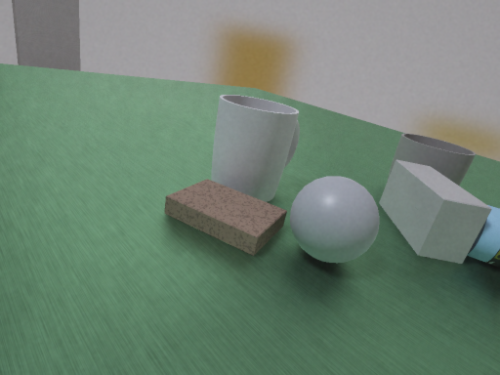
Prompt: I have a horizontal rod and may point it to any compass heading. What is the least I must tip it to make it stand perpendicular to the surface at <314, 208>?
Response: 27 deg

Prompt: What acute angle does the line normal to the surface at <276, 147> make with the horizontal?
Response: 2 deg

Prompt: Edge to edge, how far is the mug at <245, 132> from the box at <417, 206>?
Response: 10.5 cm

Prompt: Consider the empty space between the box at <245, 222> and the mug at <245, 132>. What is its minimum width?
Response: 0.8 cm

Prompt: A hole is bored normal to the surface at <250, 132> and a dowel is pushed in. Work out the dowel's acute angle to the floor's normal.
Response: 89 deg

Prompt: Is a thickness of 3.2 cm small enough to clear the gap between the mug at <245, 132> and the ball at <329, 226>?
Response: yes

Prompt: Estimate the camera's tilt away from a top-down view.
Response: 67 deg

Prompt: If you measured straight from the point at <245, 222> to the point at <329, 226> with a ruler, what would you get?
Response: 6.1 cm

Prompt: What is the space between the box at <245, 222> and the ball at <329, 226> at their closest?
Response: 1.1 cm

